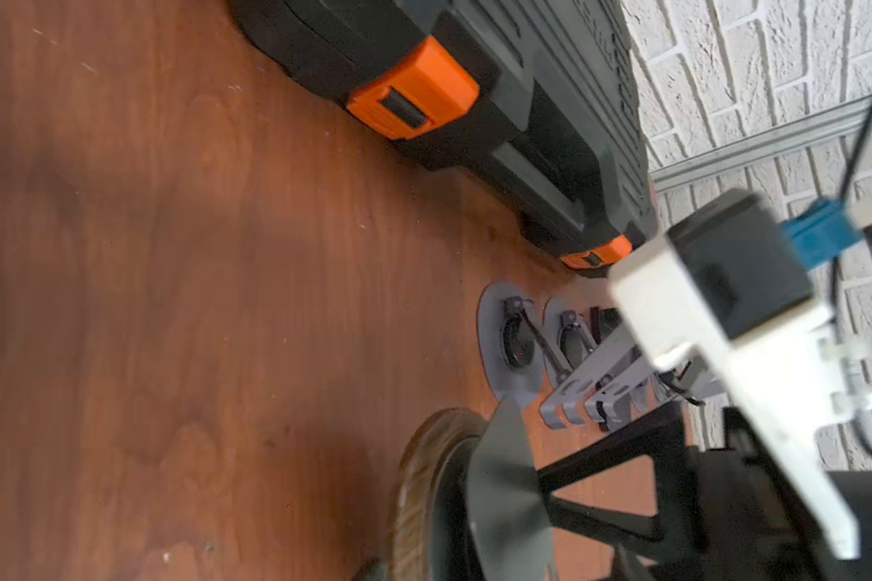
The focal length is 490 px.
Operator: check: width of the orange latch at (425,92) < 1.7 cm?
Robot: No
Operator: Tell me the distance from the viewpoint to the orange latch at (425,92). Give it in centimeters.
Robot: 21.8
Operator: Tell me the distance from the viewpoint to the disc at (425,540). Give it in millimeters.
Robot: 159
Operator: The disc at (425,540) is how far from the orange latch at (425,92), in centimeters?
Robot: 17.1
